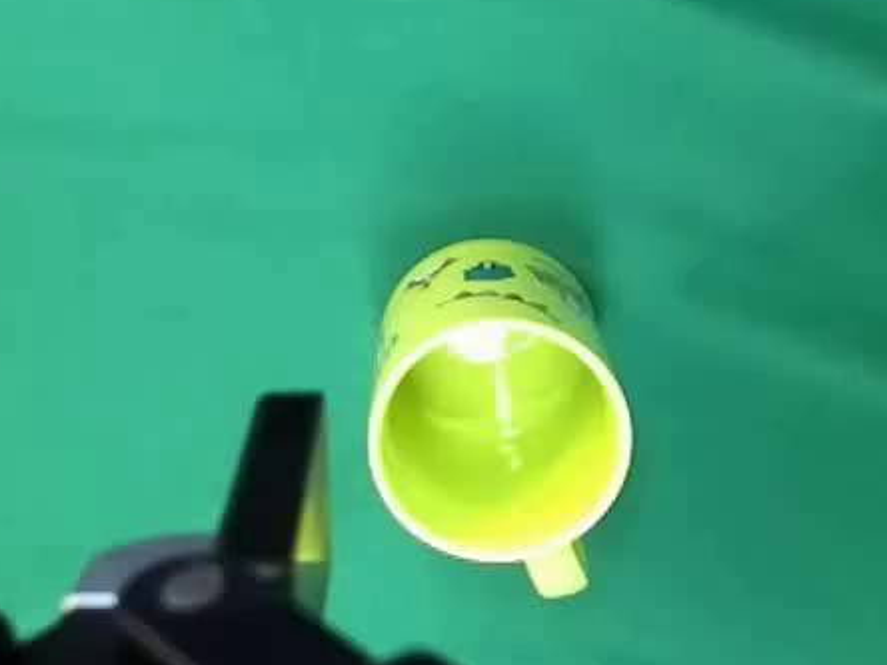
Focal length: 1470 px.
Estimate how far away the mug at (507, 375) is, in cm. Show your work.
True size ≈ 11.7 cm
Edge pixels: (484, 564), (524, 243)
Apparent size = sqrt((524 - 484)^2 + (564 - 243)^2) = 323 px
Depth = focal length * true size / apparent size = 1470 * 11.7 / 323 = 53.2 cm
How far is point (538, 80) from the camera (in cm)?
53.4
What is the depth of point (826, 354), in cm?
56.9
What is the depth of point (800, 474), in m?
0.585
